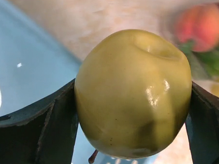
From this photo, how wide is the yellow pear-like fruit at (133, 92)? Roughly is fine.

0.07 m.

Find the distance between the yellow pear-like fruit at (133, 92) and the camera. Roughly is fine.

0.09 m.

